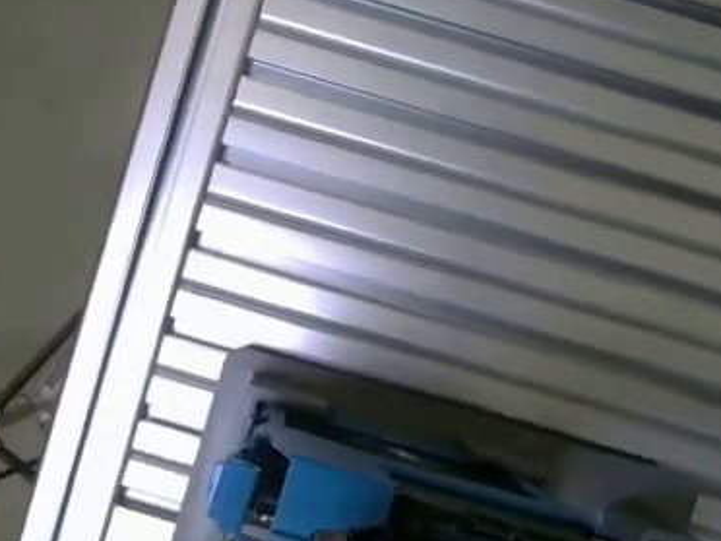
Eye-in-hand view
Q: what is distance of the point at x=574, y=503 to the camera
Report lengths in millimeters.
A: Around 343 mm.
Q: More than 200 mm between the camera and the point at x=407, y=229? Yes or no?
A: Yes.
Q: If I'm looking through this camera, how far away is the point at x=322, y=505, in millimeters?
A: Around 181 mm.
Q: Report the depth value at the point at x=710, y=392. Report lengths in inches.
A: Around 14.0 in.
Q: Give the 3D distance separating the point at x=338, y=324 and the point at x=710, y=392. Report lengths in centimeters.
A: Around 16.9 cm.
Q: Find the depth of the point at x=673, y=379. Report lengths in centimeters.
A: Around 35.4 cm.
